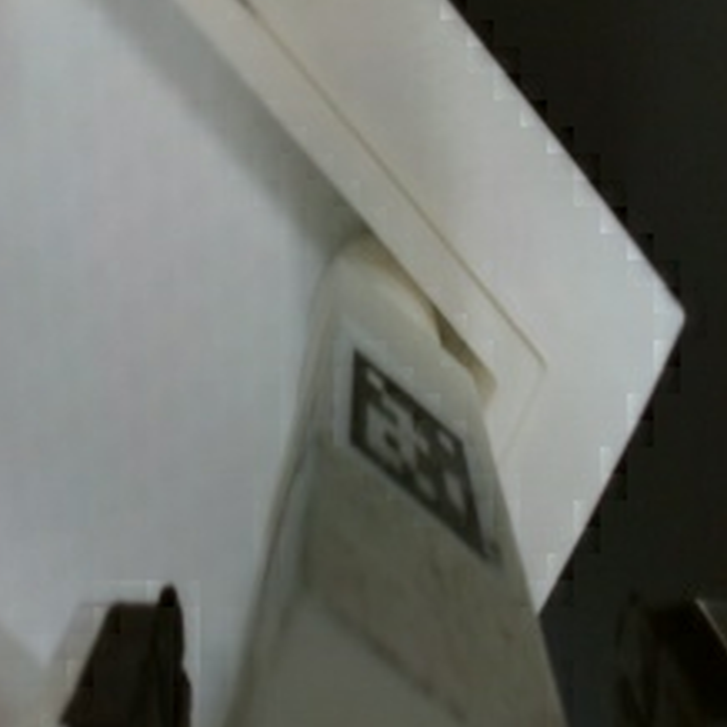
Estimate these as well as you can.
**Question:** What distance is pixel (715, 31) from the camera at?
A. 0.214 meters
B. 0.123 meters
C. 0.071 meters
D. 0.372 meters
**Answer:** B

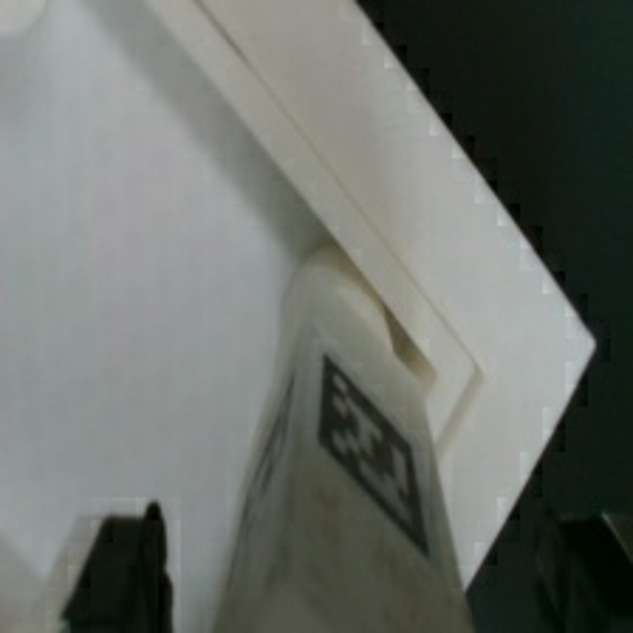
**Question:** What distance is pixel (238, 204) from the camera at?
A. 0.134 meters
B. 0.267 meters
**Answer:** A

